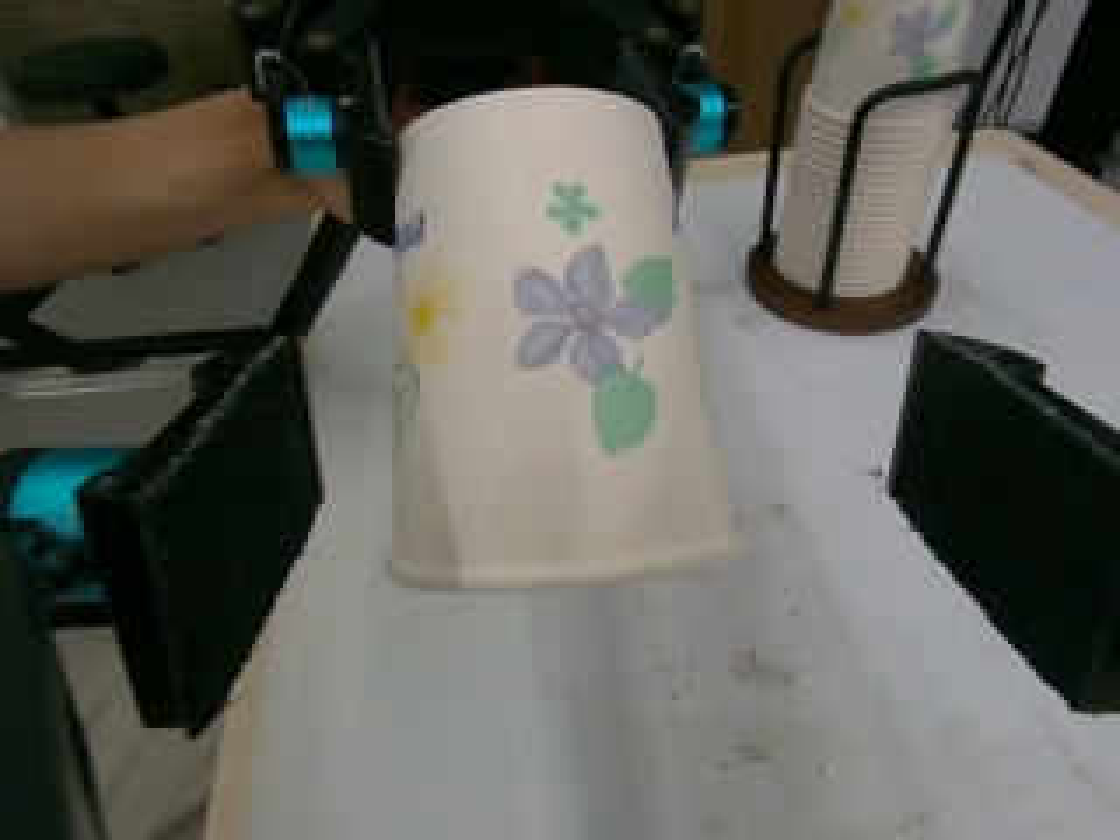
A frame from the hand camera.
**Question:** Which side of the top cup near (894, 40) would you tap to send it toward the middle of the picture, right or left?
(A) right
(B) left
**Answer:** (A)

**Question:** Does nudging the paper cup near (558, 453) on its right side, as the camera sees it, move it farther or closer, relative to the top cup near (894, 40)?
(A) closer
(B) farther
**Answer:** (B)

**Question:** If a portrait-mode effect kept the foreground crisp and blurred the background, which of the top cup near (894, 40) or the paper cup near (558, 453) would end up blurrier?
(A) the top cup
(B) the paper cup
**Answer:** (A)

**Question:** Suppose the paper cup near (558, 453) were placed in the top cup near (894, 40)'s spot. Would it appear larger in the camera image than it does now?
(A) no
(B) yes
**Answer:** (A)

